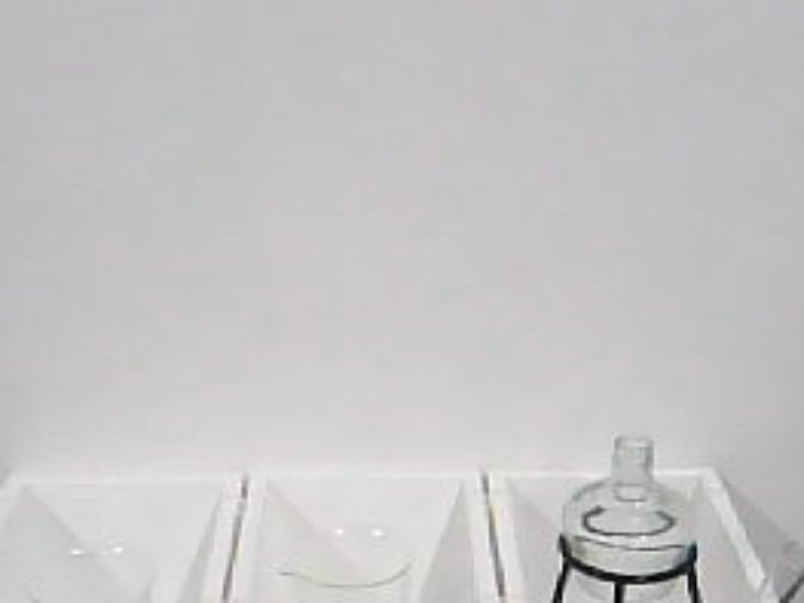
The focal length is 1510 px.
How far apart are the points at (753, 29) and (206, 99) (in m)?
0.33
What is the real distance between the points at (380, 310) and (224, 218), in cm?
11.3
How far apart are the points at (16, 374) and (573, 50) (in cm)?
40.2
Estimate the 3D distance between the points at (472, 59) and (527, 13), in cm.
4.1
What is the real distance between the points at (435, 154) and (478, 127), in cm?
3.1
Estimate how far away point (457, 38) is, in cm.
89.2
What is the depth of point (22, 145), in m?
0.91
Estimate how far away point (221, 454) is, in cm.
99.0
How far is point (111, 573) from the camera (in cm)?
100.0
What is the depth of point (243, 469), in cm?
99.0
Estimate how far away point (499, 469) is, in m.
1.00
